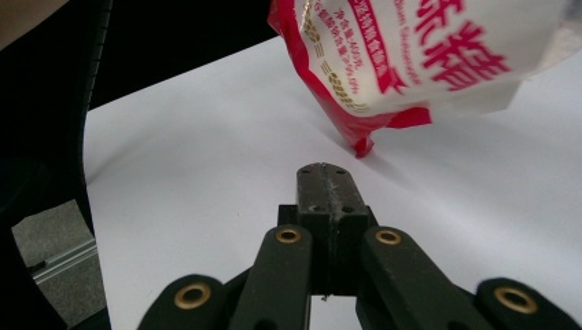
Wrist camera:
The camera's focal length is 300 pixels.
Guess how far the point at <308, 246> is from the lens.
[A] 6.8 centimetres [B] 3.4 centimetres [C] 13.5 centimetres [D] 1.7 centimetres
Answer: A
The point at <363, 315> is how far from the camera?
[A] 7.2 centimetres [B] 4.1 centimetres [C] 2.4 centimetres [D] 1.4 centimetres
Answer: A
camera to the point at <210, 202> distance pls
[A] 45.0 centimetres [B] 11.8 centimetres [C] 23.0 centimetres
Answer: C
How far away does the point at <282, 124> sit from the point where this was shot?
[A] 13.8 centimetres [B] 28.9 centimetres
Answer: B
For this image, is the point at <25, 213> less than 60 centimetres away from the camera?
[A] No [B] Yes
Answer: B
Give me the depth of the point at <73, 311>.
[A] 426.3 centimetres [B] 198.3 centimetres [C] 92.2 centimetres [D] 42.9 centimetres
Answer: C
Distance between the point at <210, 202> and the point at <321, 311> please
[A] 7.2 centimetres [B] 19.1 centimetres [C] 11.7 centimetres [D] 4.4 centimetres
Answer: C
